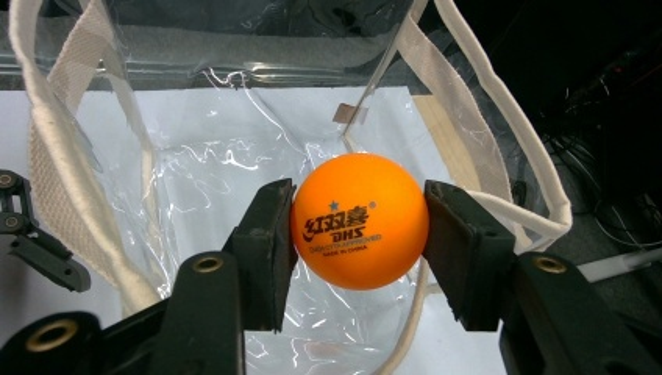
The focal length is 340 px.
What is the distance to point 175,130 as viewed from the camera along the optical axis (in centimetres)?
34.4

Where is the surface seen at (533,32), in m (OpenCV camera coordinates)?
(0.730, -0.557, 1.211)

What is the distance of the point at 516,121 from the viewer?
0.611 ft

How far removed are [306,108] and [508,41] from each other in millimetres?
1201

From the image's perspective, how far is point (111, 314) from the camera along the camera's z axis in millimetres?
258

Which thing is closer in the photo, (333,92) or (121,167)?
(121,167)

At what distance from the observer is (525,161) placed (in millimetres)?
192

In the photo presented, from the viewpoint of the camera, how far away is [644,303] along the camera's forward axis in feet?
4.262

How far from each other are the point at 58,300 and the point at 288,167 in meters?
0.219

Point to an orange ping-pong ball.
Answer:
(359, 219)

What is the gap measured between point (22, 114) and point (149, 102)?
10.4cm

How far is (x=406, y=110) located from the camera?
47.0cm

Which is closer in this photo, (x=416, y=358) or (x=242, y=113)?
(x=416, y=358)

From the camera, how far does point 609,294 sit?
127.5cm

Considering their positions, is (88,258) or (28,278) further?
(28,278)

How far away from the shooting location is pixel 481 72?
0.198 meters

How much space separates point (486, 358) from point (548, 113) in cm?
151.8

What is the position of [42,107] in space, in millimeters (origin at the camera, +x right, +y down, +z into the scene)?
(-88, -24, 103)
